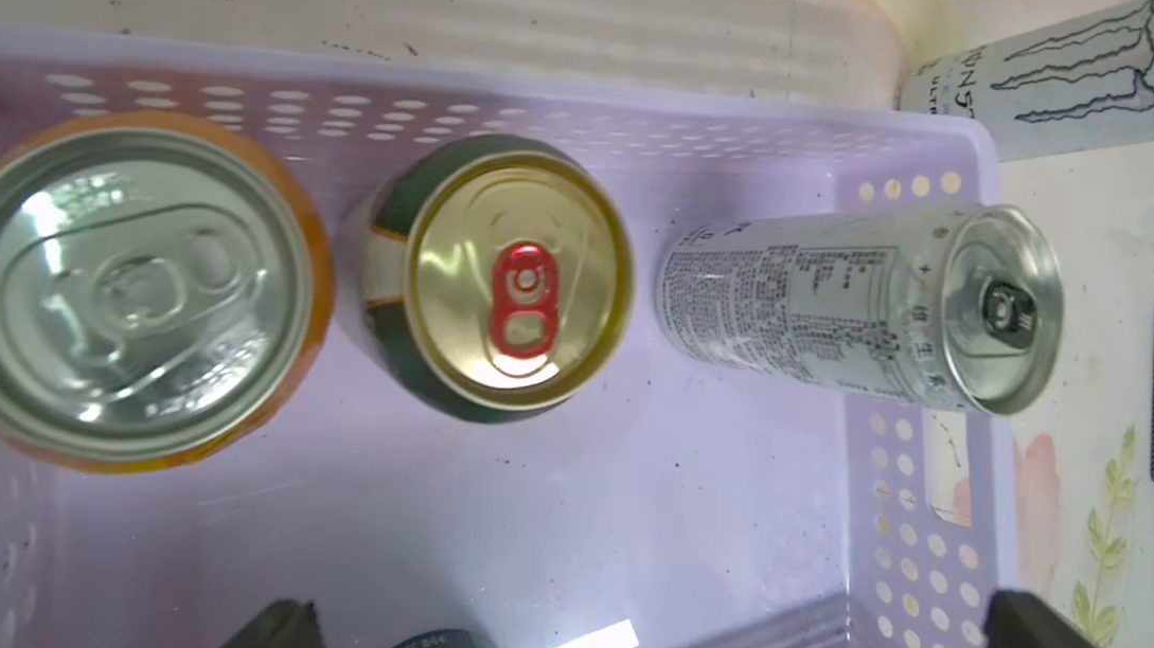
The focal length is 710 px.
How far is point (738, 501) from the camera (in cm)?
32.7
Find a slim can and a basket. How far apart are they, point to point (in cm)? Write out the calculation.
Slim can: pixel (901, 306), depth ~ 19.3 cm
Basket: pixel (710, 504), depth ~ 31.9 cm
Offset across the image ~ 10.3 cm
Depth offset = 31.9 - 19.3 = 12.6 cm
Straight-line distance = sqrt(offset across the image**2 + depth offset**2) = sqrt(10.3**2 + 12.6**2) = 16.3 cm
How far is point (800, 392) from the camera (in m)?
0.349
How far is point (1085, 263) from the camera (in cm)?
48.1
